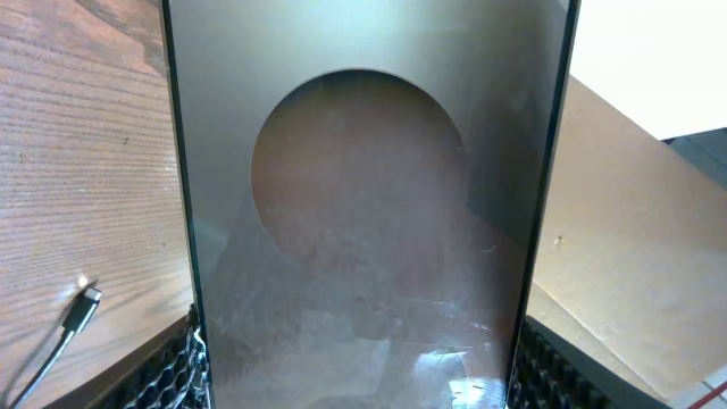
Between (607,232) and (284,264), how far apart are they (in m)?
0.942

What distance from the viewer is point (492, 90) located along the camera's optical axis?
0.067m

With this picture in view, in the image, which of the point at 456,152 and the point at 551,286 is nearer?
the point at 456,152

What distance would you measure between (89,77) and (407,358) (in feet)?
0.490

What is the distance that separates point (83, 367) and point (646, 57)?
2.690ft

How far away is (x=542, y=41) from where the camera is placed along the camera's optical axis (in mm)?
65

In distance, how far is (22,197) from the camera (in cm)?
15.1

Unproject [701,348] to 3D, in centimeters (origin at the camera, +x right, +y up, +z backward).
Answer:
(72.1, -30.8, -78.7)

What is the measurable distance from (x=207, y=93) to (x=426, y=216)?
4.7cm

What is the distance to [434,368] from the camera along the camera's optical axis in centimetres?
8.6

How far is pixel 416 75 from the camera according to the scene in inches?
2.60

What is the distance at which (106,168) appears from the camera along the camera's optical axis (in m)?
0.174

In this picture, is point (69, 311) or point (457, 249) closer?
point (457, 249)

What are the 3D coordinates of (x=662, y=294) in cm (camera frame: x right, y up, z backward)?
(65.3, -19.8, -80.4)

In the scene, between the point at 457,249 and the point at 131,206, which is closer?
the point at 457,249

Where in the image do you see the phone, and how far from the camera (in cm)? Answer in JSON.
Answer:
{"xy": [369, 216], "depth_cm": 7.4}

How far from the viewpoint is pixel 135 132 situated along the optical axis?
0.172 meters

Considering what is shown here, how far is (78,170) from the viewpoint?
0.535 ft
